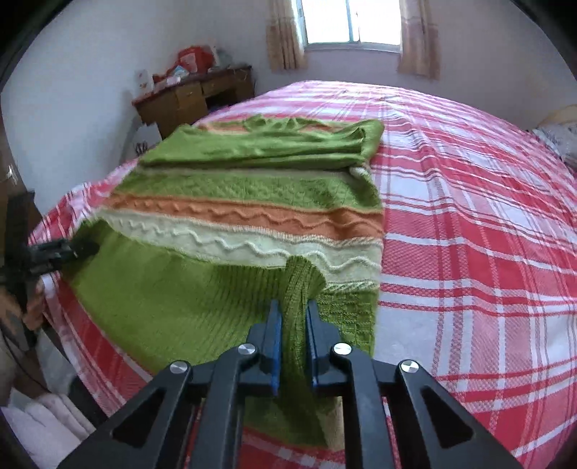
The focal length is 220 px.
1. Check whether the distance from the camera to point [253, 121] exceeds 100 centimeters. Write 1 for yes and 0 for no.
0
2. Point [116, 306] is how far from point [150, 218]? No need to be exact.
approximately 12 centimeters
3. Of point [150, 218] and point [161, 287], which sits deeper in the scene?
point [150, 218]
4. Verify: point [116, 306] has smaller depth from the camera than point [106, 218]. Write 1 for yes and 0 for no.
1
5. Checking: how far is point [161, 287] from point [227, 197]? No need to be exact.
approximately 11 centimeters
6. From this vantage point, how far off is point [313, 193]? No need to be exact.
approximately 20 centimeters
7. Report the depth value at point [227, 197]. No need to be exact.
approximately 22 centimeters
